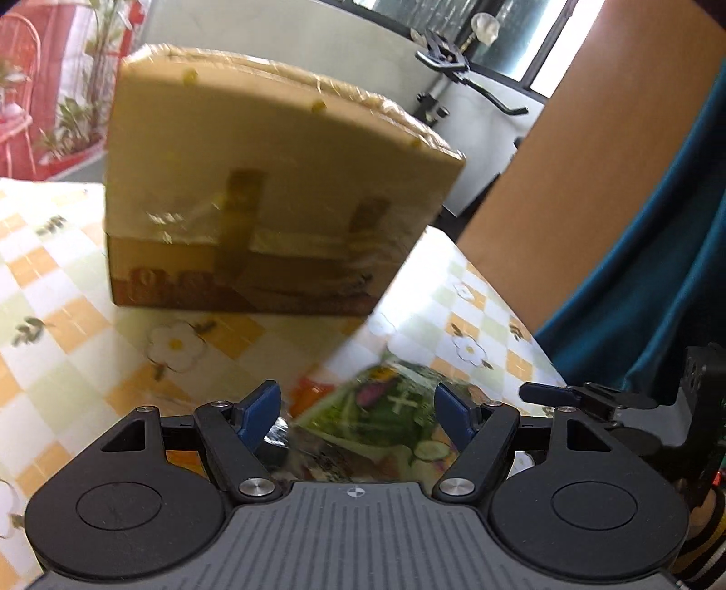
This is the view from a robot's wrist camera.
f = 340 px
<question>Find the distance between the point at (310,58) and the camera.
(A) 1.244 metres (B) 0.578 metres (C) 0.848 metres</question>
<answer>(A) 1.244 metres</answer>
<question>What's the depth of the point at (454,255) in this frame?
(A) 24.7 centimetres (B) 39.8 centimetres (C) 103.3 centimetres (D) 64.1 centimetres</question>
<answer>(D) 64.1 centimetres</answer>
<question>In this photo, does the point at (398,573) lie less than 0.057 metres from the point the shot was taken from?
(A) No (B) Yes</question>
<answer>(B) Yes</answer>
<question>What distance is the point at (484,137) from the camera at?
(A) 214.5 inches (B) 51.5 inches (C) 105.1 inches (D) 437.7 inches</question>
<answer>(B) 51.5 inches</answer>
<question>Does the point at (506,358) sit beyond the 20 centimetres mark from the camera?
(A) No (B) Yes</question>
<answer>(B) Yes</answer>
